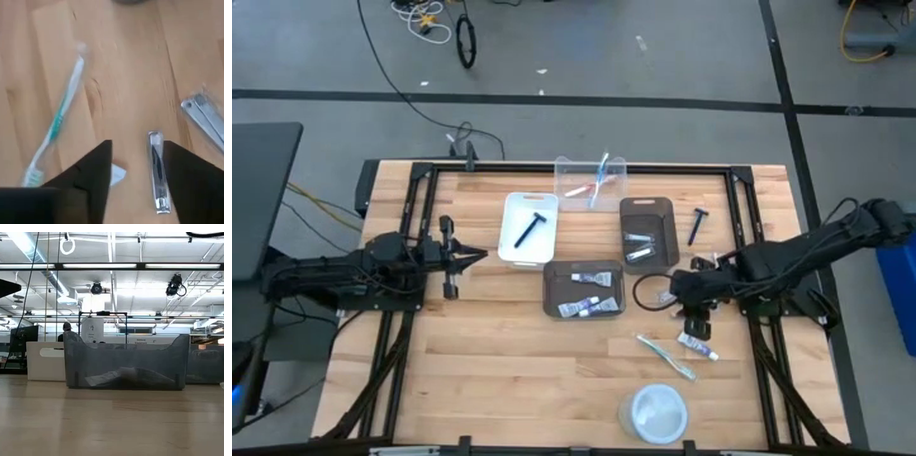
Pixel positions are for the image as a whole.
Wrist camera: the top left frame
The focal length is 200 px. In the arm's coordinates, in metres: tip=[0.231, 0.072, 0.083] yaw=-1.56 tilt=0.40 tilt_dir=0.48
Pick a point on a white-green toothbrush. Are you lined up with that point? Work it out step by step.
White-green toothbrush: at (58, 121)
Spot straight below the gripper: (150, 129)
Error right in the image: about -0.099 m
Error up in the image: about 0.007 m
Image right, in the arm's axes = (cos(yaw), sin(yaw)) = (cos(-1.56), sin(-1.56)) = (0.011, -1.000)
Image up, in the arm's axes = (-sin(yaw), cos(yaw)) = (1.000, 0.011)
Move = error right * image right + error up * image up = -0.099 * (0.011, -1.000) + 0.007 * (1.000, 0.011) = (0.006, 0.099) m
Goal = tip + move = (0.231, 0.072) + (0.006, 0.099) = (0.237, 0.171) m
Length of the move = sqrt(0.006^2 + 0.099^2) = 0.099 m
Lined up (within 0.02 m)? 0.099 >= 0.02, so no
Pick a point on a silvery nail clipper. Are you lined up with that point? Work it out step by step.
Silvery nail clipper: at (156, 173)
Spot straight below the gripper: (150, 129)
Error right in the image: about 0.008 m
Error up in the image: about -0.044 m
Image right, in the arm's axes = (cos(yaw), sin(yaw)) = (cos(-1.56), sin(-1.56)) = (0.011, -1.000)
Image up, in the arm's axes = (-sin(yaw), cos(yaw)) = (1.000, 0.011)
Move = error right * image right + error up * image up = 0.008 * (0.011, -1.000) + (-0.044) * (1.000, 0.011) = (-0.044, -0.008) m
Goal = tip + move = (0.231, 0.072) + (-0.044, -0.008) = (0.187, 0.064) m
Length of the move = sqrt((-0.044)^2 + (-0.008)^2) = 0.045 m
Lined up (within 0.02 m)? 0.045 >= 0.02, so no
